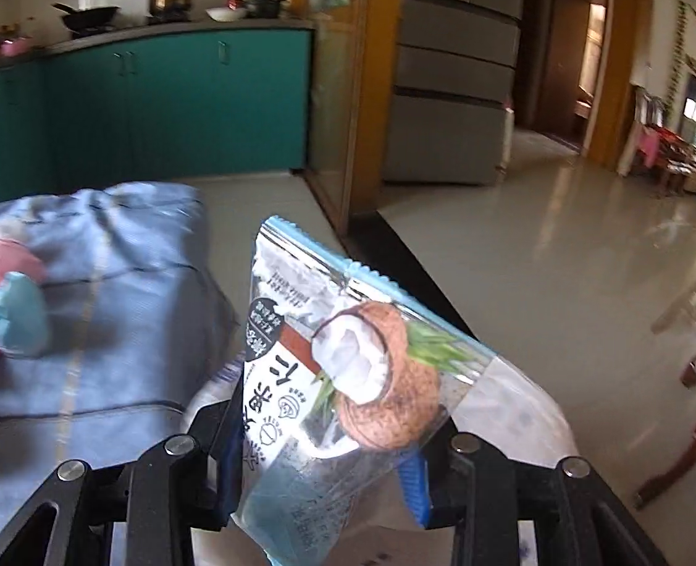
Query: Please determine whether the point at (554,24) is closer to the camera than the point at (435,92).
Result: No
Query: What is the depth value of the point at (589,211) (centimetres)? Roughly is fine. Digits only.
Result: 206
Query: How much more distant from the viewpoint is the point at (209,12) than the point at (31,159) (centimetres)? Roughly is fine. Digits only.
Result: 20
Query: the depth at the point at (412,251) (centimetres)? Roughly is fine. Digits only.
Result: 141
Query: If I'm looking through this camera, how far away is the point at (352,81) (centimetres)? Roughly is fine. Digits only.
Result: 115
